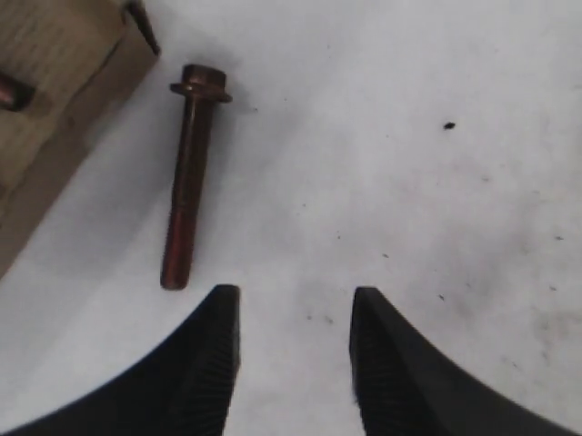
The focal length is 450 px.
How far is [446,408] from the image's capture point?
66 mm

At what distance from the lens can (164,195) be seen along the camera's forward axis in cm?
17.0

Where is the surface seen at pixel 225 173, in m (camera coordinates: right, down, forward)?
(-0.026, -0.010, 0.173)

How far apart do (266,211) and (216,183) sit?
22 mm

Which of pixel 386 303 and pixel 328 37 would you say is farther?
pixel 328 37

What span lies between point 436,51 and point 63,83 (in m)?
0.146

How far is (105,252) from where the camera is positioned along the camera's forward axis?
167mm

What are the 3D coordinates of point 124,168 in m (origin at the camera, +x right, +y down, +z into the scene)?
(-0.063, -0.011, 0.170)

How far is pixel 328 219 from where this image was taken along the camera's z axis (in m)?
0.176

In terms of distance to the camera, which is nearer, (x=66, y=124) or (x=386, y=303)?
(x=386, y=303)

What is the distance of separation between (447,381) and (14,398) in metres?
0.157

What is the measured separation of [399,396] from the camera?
0.078 meters

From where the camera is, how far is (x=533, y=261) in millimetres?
183

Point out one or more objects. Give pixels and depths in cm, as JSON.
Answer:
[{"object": "white tabletop", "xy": [436, 228], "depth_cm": 18.0}, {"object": "cardboard box", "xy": [55, 91], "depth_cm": 16.8}]

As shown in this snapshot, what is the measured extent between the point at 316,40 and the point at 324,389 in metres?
0.136

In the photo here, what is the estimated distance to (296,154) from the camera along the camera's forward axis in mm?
177

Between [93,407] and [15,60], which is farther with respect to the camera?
[15,60]

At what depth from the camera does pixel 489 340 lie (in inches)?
7.04
